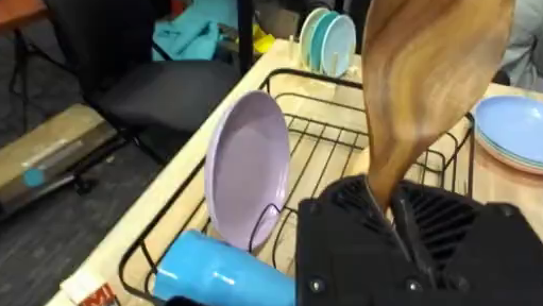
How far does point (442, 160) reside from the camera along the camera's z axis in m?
0.58

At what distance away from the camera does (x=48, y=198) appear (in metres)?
1.61

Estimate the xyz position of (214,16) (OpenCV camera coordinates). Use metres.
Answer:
(-0.296, -0.711, 2.035)

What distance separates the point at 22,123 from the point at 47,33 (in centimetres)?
88.2

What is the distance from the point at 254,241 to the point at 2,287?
129.7 cm

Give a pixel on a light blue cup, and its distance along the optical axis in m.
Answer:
(223, 271), 0.349 m

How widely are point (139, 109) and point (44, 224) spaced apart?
619 mm

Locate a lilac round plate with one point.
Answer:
(249, 166)

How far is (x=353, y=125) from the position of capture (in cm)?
65.2

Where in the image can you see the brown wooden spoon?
(433, 54)

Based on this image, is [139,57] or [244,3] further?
[139,57]

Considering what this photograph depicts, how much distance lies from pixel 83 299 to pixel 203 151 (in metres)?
0.28

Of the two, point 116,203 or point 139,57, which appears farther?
point 116,203

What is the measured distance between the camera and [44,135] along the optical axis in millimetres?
1666

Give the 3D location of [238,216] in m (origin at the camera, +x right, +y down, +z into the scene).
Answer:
(-0.036, 0.070, 0.431)

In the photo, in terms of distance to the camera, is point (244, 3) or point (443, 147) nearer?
point (443, 147)

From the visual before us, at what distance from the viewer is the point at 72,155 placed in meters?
1.68

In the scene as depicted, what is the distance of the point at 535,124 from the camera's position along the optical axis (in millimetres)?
632

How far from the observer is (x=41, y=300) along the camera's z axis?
4.263 feet

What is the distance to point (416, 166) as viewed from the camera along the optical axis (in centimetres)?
57.6
